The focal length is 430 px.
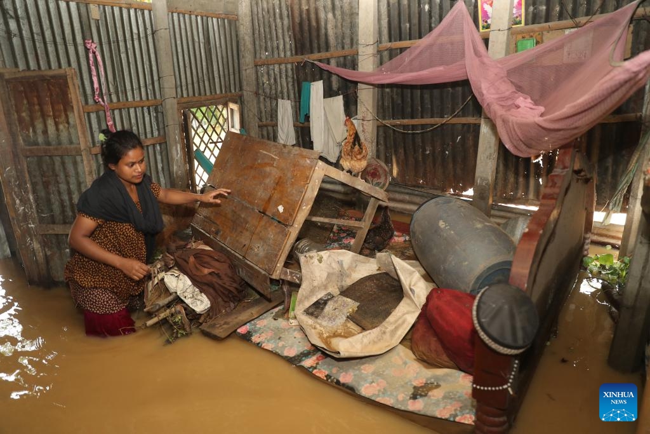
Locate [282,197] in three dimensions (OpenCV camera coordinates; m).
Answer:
(-0.39, -0.18, 3.88)

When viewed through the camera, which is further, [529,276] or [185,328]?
[185,328]

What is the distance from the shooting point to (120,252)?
3.77m

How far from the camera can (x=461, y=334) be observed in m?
2.84

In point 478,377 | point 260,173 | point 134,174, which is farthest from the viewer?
point 260,173

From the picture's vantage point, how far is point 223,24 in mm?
6949

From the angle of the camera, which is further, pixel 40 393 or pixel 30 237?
pixel 30 237

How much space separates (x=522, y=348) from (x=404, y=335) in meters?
1.53

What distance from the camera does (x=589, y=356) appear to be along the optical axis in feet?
10.9

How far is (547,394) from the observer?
2.98m

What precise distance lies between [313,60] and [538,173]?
375cm

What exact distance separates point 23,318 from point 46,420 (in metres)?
1.74

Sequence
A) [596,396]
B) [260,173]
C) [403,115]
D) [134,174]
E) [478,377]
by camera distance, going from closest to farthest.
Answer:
[478,377]
[596,396]
[134,174]
[260,173]
[403,115]

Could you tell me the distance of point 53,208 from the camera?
481 centimetres

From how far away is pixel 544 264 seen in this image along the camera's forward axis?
2617 mm

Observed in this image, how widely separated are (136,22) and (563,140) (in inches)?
204

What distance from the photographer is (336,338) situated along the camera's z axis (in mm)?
3406

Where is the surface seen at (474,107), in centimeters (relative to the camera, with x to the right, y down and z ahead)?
(200, -147, 571)

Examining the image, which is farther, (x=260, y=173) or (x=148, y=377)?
(x=260, y=173)

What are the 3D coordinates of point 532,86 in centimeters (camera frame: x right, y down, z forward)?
(194, -122, 399)

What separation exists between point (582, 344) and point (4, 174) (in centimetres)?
569

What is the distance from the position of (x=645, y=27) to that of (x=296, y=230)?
4294 mm

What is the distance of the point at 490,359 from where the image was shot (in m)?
2.00
